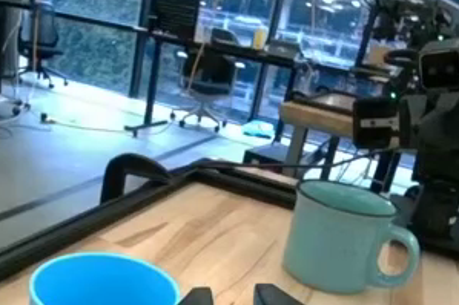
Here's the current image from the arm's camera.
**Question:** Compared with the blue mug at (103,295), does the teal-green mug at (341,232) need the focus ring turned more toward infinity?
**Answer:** yes

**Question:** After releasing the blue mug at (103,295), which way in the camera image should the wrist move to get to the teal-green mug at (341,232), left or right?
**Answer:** right

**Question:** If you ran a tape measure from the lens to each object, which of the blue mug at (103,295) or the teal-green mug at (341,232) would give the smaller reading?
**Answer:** the blue mug

